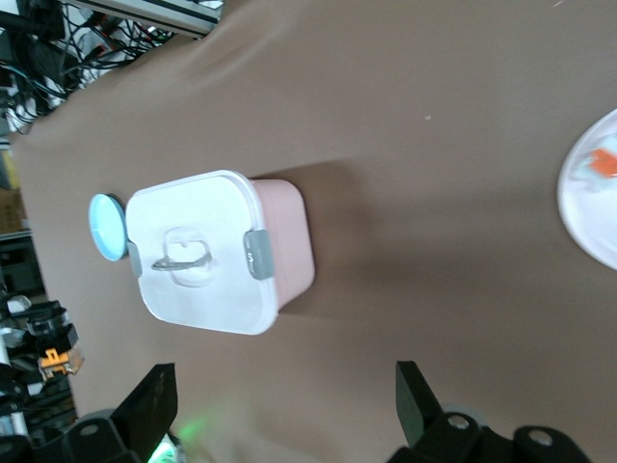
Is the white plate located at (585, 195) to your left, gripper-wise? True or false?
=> false
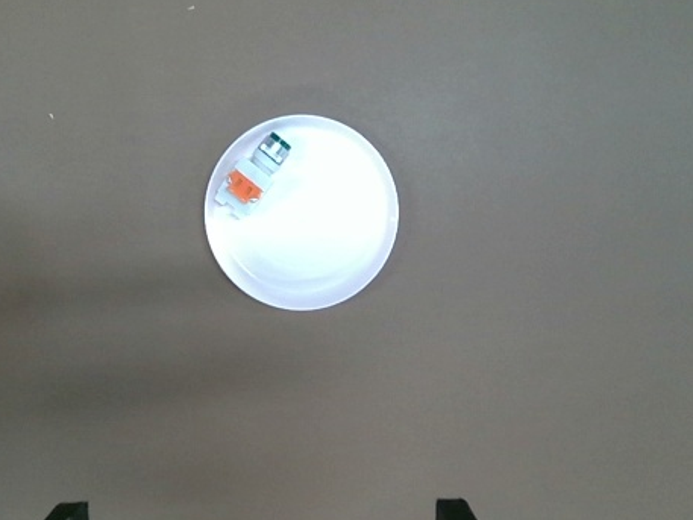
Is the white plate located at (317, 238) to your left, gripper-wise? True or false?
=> false
